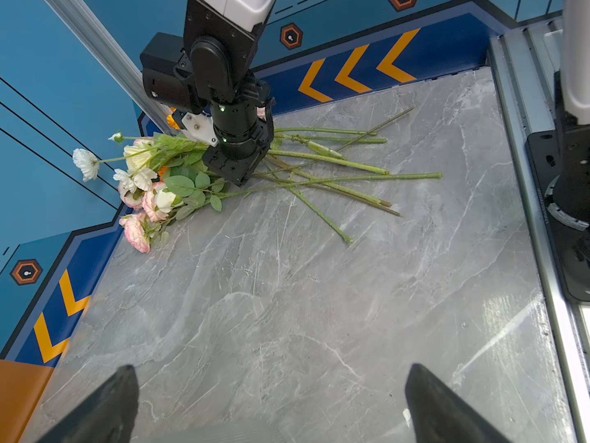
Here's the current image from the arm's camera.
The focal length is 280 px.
Q: Estimate the camera's range to pixel <51, 373>. Use m. Return JSON.
A: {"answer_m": 0.498}
Q: How much deeper does pixel <141, 89> sit in the image than pixel <365, 246>? Use m. Return JSON.
A: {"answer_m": 0.283}
Q: If you stretched a string from pixel <141, 89> straight to pixel <569, 239>, how long would it be? Use m. Return JSON.
A: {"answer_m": 0.822}
